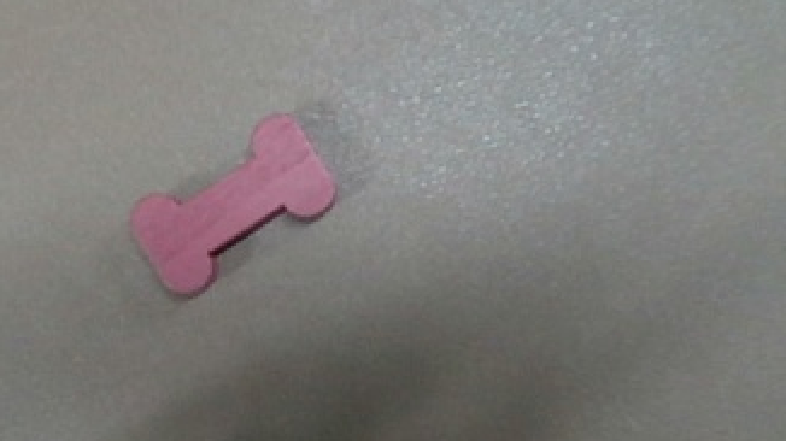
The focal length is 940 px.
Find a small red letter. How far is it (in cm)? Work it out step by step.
Pixel: (232, 203)
Edges: (149, 261), (317, 152)
Size in the image = √((317 - 149)² + (261 - 152)²) = 200 px
Actual size ≈ 3.2 cm
Depth = focal length × actual size / size in the image = 940 × 3.2 / 200 = 15.0 cm
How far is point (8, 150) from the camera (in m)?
0.158
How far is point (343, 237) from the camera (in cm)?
15.5
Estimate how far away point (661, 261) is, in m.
0.151
